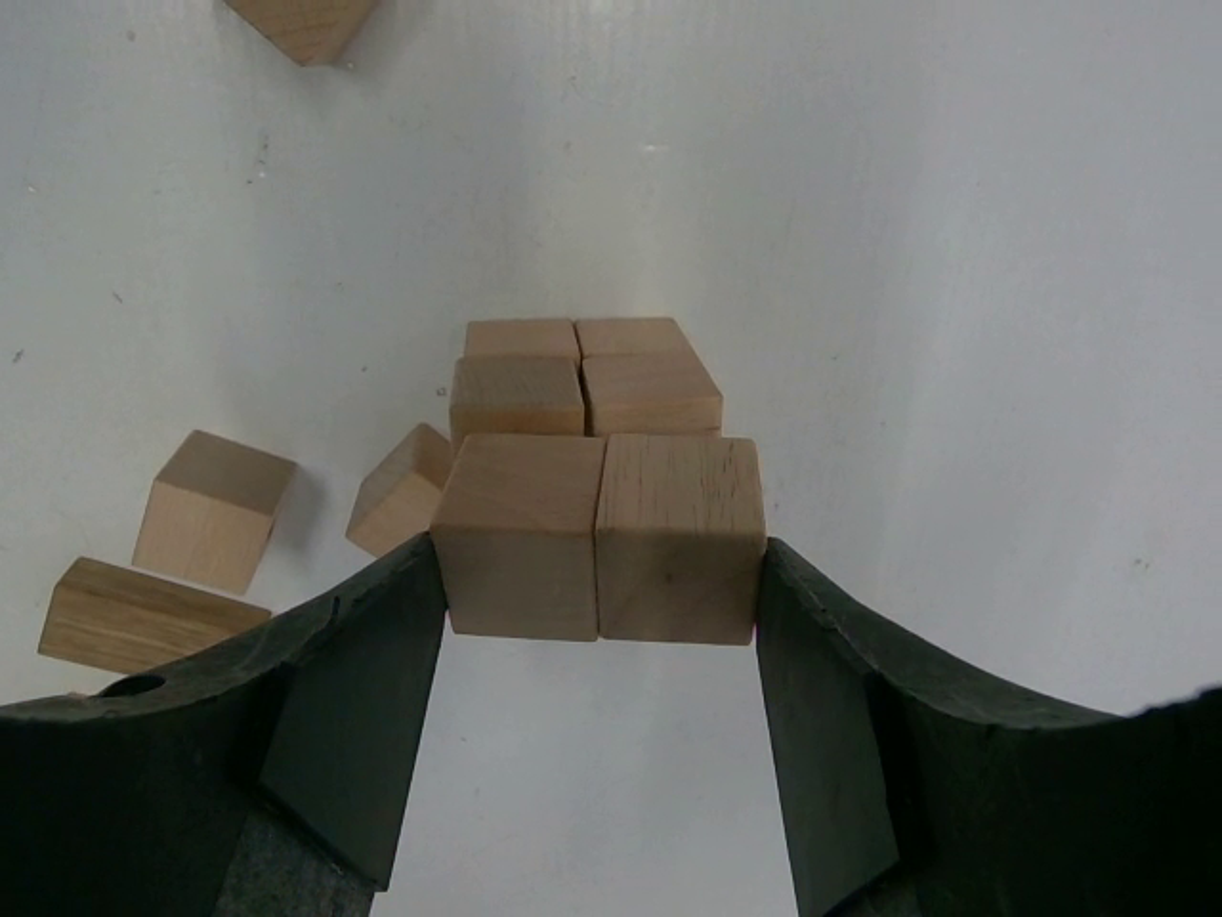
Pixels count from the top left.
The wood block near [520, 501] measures 3cm across.
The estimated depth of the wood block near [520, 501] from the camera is 14cm.
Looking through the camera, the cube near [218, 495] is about 20cm away.
